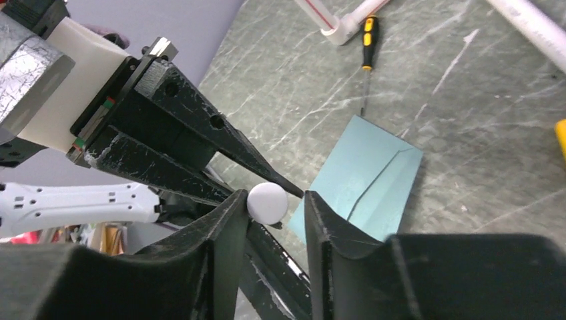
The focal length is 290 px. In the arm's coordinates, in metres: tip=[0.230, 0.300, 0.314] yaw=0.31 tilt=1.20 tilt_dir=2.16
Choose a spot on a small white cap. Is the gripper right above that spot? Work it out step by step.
Small white cap: at (267, 203)
Where the gripper would land: (277, 194)
Offset right in the picture ~ 0.004 m
Offset up in the picture ~ -0.005 m
Picture right, in the arm's axes = (cos(yaw), sin(yaw)) = (cos(0.31), sin(0.31)) = (0.952, 0.305)
Picture up, in the arm's axes = (-sin(yaw), cos(yaw)) = (-0.305, 0.952)
Move = offset right * picture right + offset up * picture up = 0.004 * (0.952, 0.305) + (-0.005) * (-0.305, 0.952) = (0.005, -0.004) m
New position = tip + move = (0.230, 0.300) + (0.005, -0.004) = (0.235, 0.296) m
Length of the move = sqrt(0.005**2 + (-0.004)**2) = 0.006 m
Lined up (within 0.02 m)? 0.006 < 0.02, so yes
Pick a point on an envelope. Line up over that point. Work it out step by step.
Envelope: at (364, 180)
Where the gripper would land: (277, 194)
Offset right in the picture ~ -0.068 m (measured in the arm's xy plane; from this camera angle, the point appears right of the landing spot)
Offset up in the picture ~ 0.055 m
Picture right, in the arm's axes = (cos(yaw), sin(yaw)) = (cos(0.31), sin(0.31)) = (0.952, 0.305)
Picture up, in the arm's axes = (-sin(yaw), cos(yaw)) = (-0.305, 0.952)
Move = offset right * picture right + offset up * picture up = -0.068 * (0.952, 0.305) + 0.055 * (-0.305, 0.952) = (-0.082, 0.032) m
New position = tip + move = (0.230, 0.300) + (-0.082, 0.032) = (0.148, 0.332) m
Length of the move = sqrt((-0.082)**2 + 0.032**2) = 0.088 m
Lined up before the move (within 0.02 m)? 0.088 >= 0.02, so no
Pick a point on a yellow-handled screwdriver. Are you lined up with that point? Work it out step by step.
Yellow-handled screwdriver: at (370, 26)
Where the gripper would land: (277, 194)
Offset right in the picture ~ -0.031 m (measured in the arm's xy plane; from this camera angle, the point appears right of the landing spot)
Offset up in the picture ~ 0.289 m
Picture right, in the arm's axes = (cos(yaw), sin(yaw)) = (cos(0.31), sin(0.31)) = (0.952, 0.305)
Picture up, in the arm's axes = (-sin(yaw), cos(yaw)) = (-0.305, 0.952)
Move = offset right * picture right + offset up * picture up = -0.031 * (0.952, 0.305) + 0.289 * (-0.305, 0.952) = (-0.118, 0.266) m
New position = tip + move = (0.230, 0.300) + (-0.118, 0.266) = (0.112, 0.566) m
Length of the move = sqrt((-0.118)**2 + 0.266**2) = 0.291 m
Lined up (within 0.02 m)? 0.291 >= 0.02, so no
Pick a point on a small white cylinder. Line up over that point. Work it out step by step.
Small white cylinder: at (545, 33)
Where the gripper would land: (277, 194)
Offset right in the picture ~ 0.160 m
Offset up in the picture ~ 0.194 m
Picture right, in the arm's axes = (cos(yaw), sin(yaw)) = (cos(0.31), sin(0.31)) = (0.952, 0.305)
Picture up, in the arm's axes = (-sin(yaw), cos(yaw)) = (-0.305, 0.952)
Move = offset right * picture right + offset up * picture up = 0.160 * (0.952, 0.305) + 0.194 * (-0.305, 0.952) = (0.093, 0.233) m
New position = tip + move = (0.230, 0.300) + (0.093, 0.233) = (0.323, 0.533) m
Length of the move = sqrt(0.093**2 + 0.233**2) = 0.251 m
Lined up before the move (within 0.02 m)? 0.251 >= 0.02, so no
